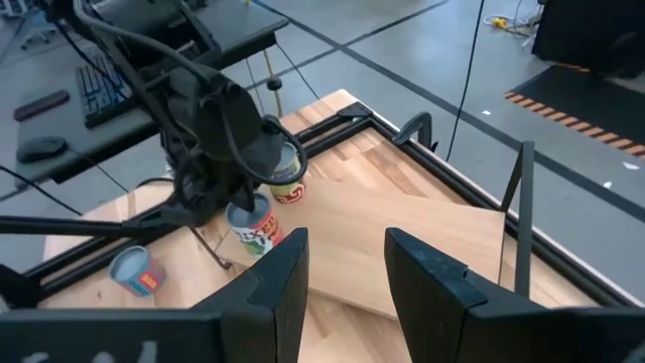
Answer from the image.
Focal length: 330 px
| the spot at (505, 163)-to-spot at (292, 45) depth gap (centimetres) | 160.3 |
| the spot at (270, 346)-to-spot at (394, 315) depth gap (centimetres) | 35.0 |
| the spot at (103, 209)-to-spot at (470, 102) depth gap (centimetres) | 140.4 |
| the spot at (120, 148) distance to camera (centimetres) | 82.3 |
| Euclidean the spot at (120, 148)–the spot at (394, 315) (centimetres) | 76.9 |
